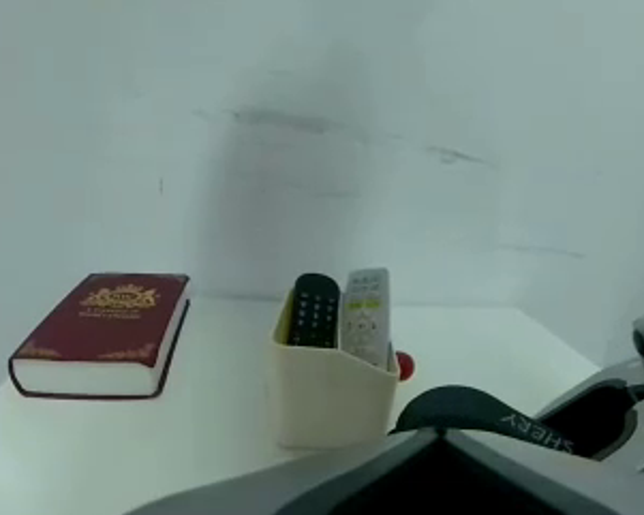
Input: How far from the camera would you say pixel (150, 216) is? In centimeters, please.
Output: Maybe 50.3cm.
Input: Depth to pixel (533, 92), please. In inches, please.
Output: 19.1in.
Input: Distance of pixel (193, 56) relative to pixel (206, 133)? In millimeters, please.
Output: Looks like 115mm.
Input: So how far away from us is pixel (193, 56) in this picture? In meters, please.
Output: About 0.449m.
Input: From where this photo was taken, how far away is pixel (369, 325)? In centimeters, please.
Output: It's roughly 30.1cm from the lens.
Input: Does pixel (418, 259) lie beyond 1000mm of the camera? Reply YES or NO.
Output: NO
